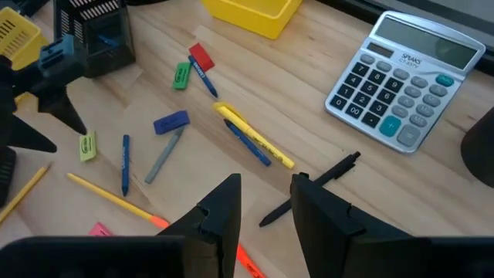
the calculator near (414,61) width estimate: 0.119 metres.
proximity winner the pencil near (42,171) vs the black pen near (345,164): The black pen.
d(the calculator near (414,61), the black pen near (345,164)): 0.152 metres.
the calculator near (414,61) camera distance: 0.301 metres.
